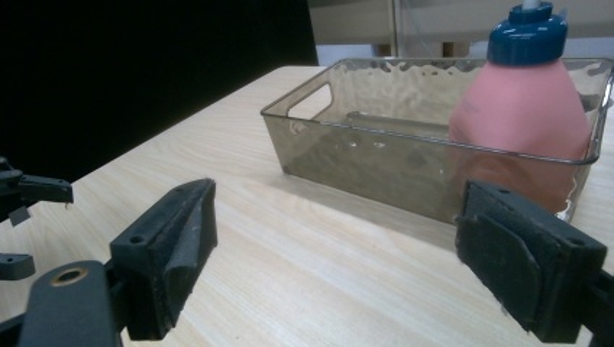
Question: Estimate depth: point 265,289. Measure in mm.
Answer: Depth: 238 millimetres.

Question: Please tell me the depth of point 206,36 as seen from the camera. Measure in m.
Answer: Roughly 1.129 metres.

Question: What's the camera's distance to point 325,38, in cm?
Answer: It's roughly 195.3 centimetres from the lens.

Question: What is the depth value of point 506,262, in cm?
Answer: About 7.7 centimetres.

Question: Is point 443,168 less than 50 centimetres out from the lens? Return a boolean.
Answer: true

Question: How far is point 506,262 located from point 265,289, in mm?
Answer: ~191 millimetres

